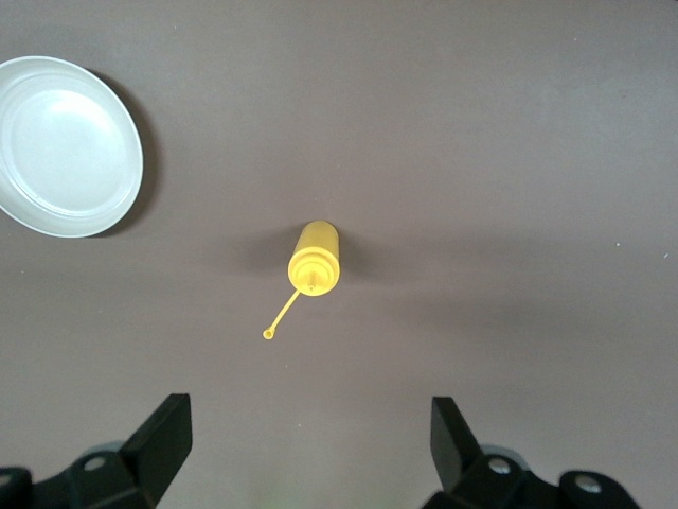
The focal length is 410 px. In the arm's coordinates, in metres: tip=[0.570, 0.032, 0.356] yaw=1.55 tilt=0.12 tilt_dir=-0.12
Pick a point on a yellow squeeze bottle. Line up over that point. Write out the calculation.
Yellow squeeze bottle: at (314, 262)
Going straight down, the gripper lands at: (329, 269)
Offset right in the picture ~ -0.013 m
Offset up in the picture ~ 0.007 m
Picture right, in the arm's axes = (cos(yaw), sin(yaw)) = (cos(1.55), sin(1.55)) = (0.021, 1.000)
Picture up, in the arm's axes = (-sin(yaw), cos(yaw)) = (-1.000, 0.021)
Move = offset right * picture right + offset up * picture up = -0.013 * (0.021, 1.000) + 0.007 * (-1.000, 0.021) = (-0.007, -0.013) m
Goal = tip + move = (0.570, 0.032) + (-0.007, -0.013) = (0.563, 0.019) m
Length of the move = sqrt((-0.007)**2 + (-0.013)**2) = 0.015 m
Lined up before moving (within 0.02 m)? 0.015 < 0.02, so yes
